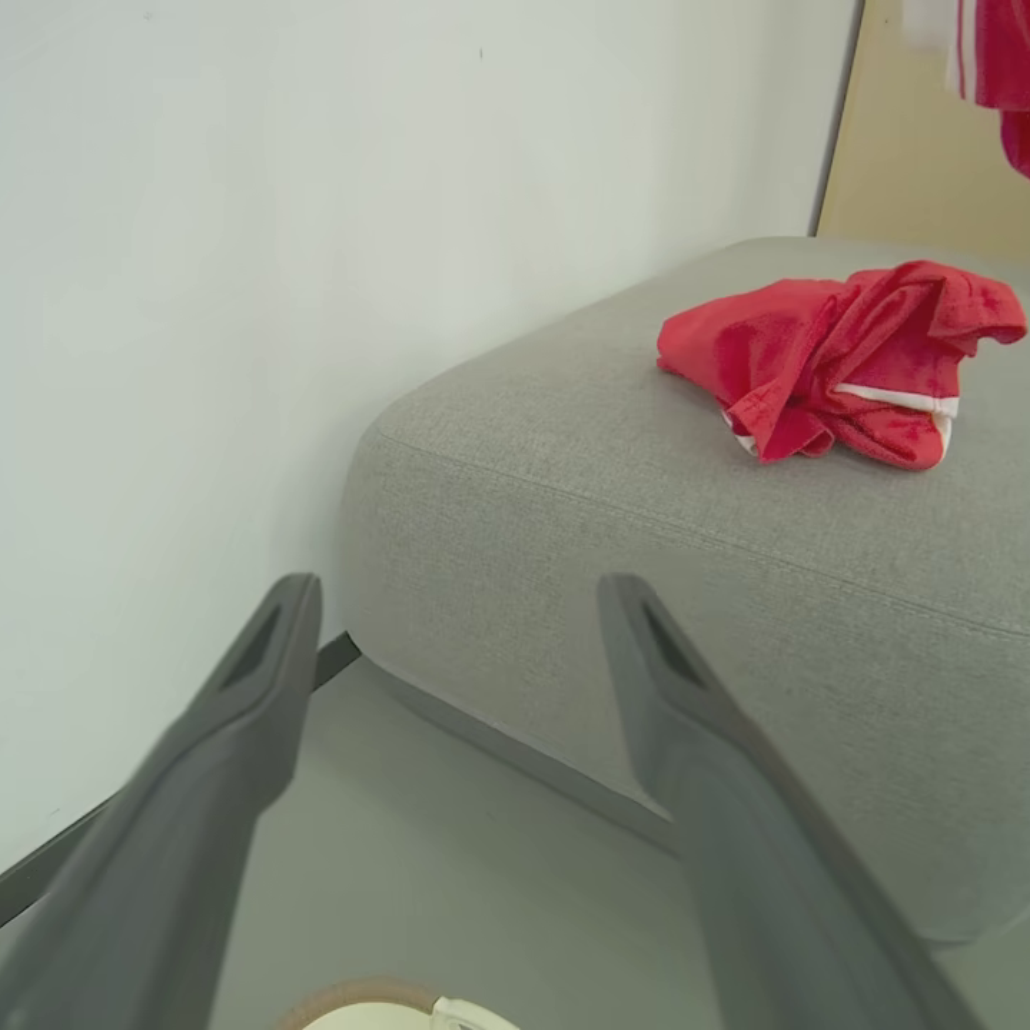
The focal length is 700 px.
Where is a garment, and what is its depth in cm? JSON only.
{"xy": [826, 355], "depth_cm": 40.9}
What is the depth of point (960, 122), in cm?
145.1
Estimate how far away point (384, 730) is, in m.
0.713
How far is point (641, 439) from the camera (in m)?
0.483
